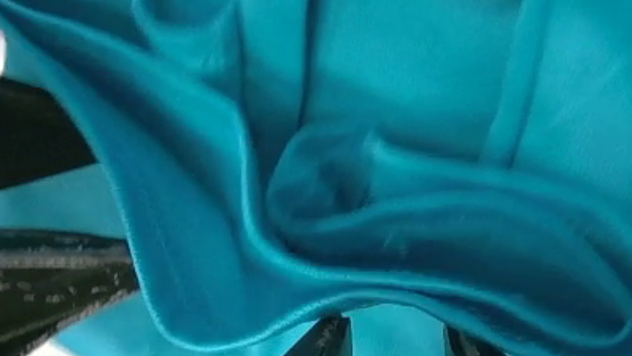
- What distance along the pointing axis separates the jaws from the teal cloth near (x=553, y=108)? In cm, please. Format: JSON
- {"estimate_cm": 1.9}
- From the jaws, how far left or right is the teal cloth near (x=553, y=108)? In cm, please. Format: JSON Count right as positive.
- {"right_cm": 3.2}
